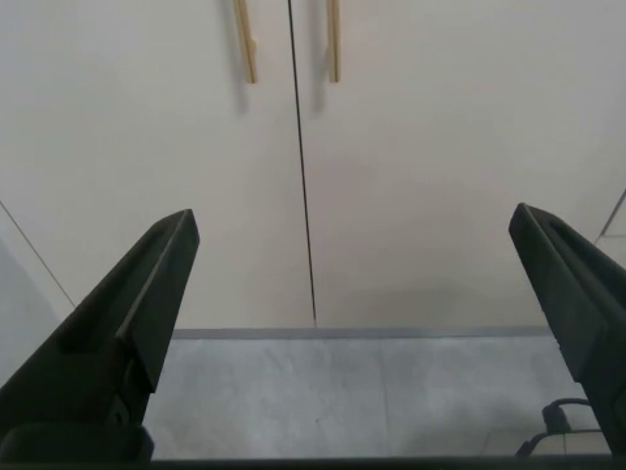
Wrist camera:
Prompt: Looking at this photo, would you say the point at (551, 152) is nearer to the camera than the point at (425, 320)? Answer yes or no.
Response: yes

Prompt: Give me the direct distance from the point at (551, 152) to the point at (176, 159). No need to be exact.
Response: 425 millimetres

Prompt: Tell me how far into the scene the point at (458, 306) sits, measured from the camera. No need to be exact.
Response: 661 millimetres

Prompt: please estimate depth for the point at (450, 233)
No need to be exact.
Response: 559 millimetres

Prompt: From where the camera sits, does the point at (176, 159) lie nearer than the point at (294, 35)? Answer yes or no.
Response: no

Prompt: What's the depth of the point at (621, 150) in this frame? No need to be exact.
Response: 472 millimetres

